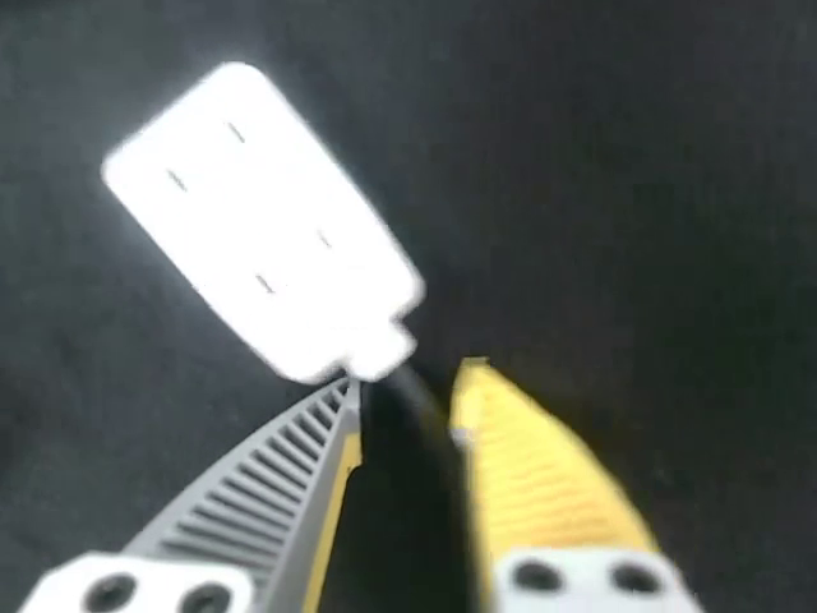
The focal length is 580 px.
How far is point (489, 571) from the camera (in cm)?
7.4
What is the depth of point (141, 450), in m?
0.099
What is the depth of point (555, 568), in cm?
7.2
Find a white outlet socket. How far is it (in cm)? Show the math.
Pixel: (263, 225)
Edge pixels: (204, 301), (349, 179)
Size in pixels = √((349 - 204)² + (301 - 179)²) = 189 px
Actual size ≈ 2.8 cm
Distance = focal length · actual size / size in pixels = 580 · 2.8 / 189 = 8.6 cm
